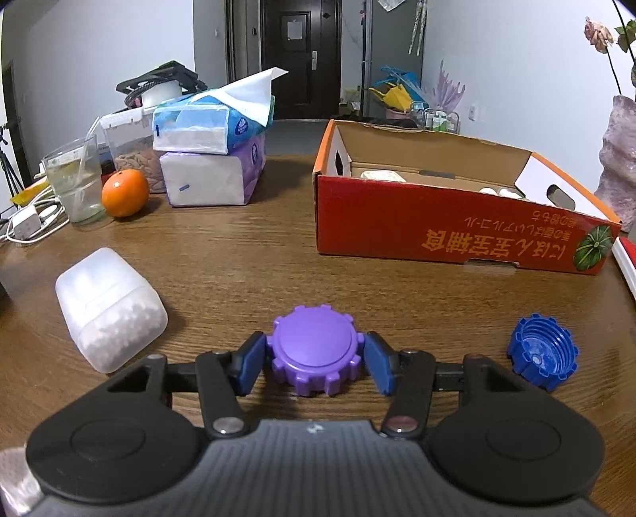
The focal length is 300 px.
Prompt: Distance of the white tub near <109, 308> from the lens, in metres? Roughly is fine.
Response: About 0.15 metres.

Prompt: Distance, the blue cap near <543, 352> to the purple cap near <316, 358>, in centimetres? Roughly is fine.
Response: Roughly 16 centimetres in a straight line.

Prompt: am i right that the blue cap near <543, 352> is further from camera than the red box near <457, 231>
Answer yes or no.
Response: no

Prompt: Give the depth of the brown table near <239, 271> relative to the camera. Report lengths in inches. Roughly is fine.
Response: 9 inches from the camera.

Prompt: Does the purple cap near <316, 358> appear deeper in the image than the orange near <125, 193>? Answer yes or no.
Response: no

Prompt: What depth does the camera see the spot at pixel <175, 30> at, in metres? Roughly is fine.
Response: Its depth is about 1.68 metres.

